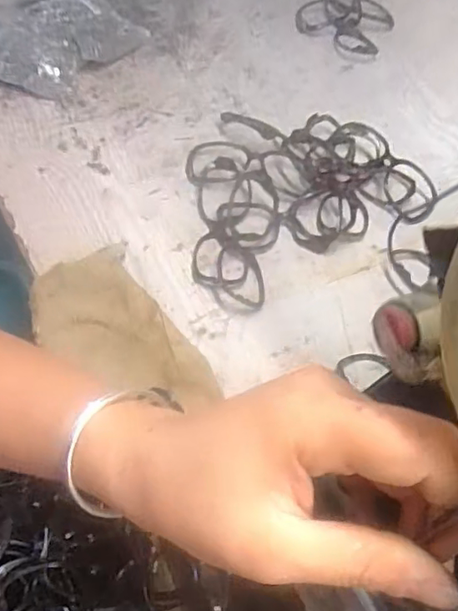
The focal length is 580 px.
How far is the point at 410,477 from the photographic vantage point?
15.8cm

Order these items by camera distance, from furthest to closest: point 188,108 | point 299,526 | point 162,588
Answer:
point 188,108 > point 162,588 > point 299,526

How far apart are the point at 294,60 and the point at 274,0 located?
115 millimetres

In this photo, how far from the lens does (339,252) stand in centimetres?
60.1

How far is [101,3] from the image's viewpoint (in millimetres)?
721

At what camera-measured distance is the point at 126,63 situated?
0.71 metres

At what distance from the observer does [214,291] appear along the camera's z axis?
1.828 ft

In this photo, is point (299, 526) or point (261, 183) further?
point (261, 183)

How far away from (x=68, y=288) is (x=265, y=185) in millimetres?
220

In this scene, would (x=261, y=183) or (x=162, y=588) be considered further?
(x=261, y=183)

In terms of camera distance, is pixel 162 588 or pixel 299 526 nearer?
pixel 299 526

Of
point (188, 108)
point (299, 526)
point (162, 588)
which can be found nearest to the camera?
point (299, 526)

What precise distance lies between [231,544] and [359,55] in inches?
28.79

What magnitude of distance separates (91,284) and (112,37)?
0.32m

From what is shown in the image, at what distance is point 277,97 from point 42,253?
330 mm

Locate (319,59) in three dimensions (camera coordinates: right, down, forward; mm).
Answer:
(112, -290, 763)

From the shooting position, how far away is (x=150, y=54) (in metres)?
0.72

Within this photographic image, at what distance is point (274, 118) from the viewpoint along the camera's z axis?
27.61 inches

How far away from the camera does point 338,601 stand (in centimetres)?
24.7

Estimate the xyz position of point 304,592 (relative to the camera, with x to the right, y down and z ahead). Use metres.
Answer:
(0.034, 0.129, 0.245)

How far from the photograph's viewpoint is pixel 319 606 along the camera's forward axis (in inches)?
9.58

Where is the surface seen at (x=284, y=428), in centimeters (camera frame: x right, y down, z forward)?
(1.7, 3.9, 17.5)

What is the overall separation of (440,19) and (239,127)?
422mm
